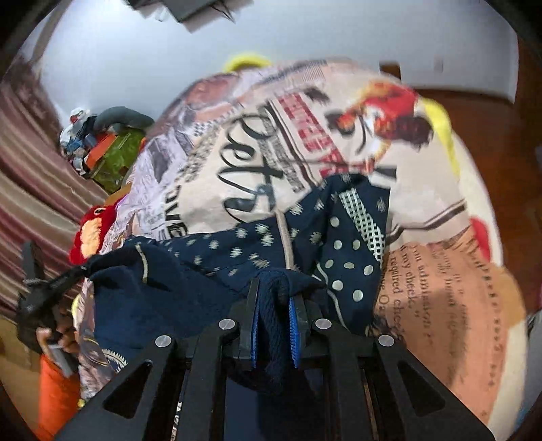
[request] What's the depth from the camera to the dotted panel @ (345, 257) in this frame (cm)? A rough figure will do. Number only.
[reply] 15
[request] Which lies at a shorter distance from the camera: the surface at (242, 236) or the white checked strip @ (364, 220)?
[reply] white checked strip @ (364, 220)
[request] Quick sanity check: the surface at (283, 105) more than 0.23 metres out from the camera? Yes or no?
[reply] yes
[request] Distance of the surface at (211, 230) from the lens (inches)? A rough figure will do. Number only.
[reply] 10
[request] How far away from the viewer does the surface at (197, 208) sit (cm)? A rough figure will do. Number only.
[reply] 26
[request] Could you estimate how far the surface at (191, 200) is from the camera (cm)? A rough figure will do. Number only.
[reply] 27
